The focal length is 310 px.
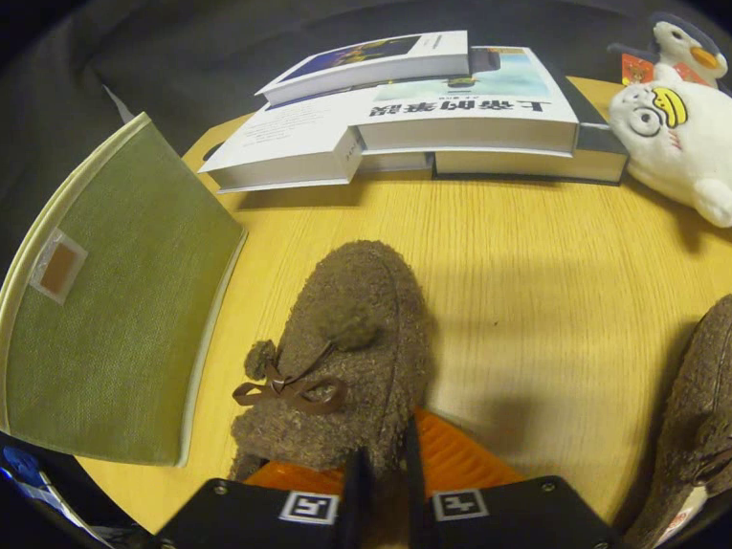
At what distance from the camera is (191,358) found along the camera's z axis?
0.724 ft

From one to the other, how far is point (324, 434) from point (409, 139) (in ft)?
0.735

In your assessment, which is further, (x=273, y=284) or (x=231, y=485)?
(x=273, y=284)

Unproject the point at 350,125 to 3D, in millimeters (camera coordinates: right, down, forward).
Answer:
(-14, -133, 220)

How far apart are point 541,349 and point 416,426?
0.306 ft

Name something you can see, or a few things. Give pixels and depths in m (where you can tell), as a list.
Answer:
- white plush seal toy (707, 151)
- round yellow wooden table (549, 256): 0.190 m
- small ribbon bow (281, 386): 0.120 m
- green fabric storage box (114, 314)

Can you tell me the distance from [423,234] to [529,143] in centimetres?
11.4

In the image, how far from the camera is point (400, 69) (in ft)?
0.776

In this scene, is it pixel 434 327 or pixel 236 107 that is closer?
pixel 434 327

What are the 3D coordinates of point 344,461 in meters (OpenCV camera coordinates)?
(-0.009, 0.077, 0.094)

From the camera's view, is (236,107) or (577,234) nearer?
(577,234)

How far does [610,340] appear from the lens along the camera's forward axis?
0.143m

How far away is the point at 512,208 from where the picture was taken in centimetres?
22.3

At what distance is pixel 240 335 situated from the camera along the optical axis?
0.764 feet

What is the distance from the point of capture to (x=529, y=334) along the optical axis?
0.540 ft

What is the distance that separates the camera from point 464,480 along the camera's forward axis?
7.6 cm

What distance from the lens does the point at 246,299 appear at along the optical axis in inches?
9.96

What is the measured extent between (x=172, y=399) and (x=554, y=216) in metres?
0.337
